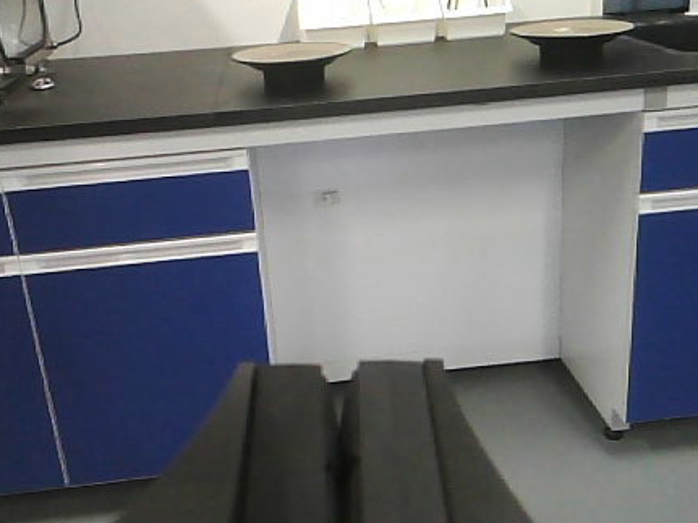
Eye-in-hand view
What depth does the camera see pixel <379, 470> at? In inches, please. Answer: 3.6
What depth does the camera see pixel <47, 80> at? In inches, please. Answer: 61.3
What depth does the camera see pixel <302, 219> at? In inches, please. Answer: 67.0
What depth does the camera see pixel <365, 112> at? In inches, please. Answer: 49.3
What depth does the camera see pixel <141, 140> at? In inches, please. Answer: 48.9
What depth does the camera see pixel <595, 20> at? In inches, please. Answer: 60.1
